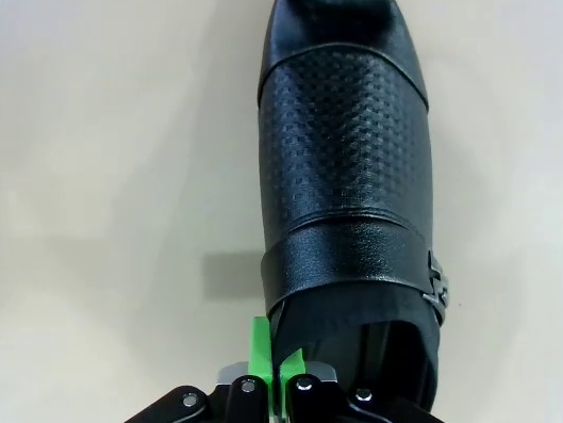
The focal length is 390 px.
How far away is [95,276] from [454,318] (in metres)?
0.221

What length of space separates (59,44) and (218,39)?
3.80 inches

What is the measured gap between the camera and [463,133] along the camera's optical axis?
19.8 centimetres

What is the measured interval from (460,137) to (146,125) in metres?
0.172

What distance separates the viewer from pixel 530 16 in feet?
0.603

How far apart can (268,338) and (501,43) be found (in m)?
0.206

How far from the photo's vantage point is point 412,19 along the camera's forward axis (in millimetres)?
186

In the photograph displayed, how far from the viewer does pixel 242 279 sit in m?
0.211

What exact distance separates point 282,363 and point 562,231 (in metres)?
0.213

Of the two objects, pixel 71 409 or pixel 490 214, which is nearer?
pixel 490 214

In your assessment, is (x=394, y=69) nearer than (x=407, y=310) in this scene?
No

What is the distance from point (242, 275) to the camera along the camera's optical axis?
0.211 meters

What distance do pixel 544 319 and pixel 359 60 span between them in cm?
21.7

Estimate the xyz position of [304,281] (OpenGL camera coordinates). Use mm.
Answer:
(8, -22, -123)

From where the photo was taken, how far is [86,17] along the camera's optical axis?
183 millimetres

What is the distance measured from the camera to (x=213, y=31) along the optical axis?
7.35 inches

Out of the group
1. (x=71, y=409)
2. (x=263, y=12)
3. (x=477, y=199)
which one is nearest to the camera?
(x=263, y=12)

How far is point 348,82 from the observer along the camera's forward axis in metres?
0.149

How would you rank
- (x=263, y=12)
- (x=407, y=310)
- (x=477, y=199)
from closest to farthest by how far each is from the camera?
(x=407, y=310), (x=263, y=12), (x=477, y=199)

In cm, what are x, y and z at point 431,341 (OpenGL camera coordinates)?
(5.4, -4.6, -12.6)

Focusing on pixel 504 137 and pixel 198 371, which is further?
pixel 198 371

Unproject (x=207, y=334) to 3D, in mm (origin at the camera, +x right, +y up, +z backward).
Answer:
(-44, -72, -217)

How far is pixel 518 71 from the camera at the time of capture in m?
0.191
